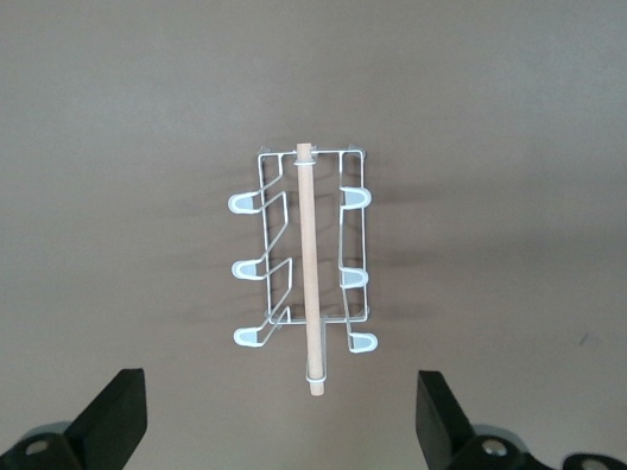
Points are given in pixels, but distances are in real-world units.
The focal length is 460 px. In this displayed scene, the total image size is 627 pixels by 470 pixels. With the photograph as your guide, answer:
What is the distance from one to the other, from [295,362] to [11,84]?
521mm

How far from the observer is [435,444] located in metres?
0.131

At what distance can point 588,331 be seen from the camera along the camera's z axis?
2.044 ft

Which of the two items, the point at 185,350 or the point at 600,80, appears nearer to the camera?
the point at 600,80

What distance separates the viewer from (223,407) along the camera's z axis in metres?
0.664

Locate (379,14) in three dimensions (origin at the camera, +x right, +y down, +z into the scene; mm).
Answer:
(79, -265, 546)

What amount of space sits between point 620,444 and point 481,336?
0.263m

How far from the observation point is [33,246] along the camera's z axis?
620 mm

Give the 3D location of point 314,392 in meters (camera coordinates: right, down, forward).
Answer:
(0.001, 0.157, 0.463)

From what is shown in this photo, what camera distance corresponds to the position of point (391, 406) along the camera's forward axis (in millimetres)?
655

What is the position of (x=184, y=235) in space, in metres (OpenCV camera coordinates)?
(-0.171, 0.001, 0.611)

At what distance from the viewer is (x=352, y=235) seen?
1.972 ft

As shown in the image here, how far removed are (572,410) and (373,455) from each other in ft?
0.944

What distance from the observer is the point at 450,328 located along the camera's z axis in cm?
62.7

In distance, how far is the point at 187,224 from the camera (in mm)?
608

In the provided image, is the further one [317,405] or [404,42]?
[317,405]

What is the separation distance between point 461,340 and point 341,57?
1.325 ft

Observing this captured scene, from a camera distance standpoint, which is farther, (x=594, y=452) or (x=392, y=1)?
(x=594, y=452)

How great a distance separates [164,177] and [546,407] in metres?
0.613

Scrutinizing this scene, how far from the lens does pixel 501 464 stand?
3.96 inches

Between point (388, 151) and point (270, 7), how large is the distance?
227 millimetres
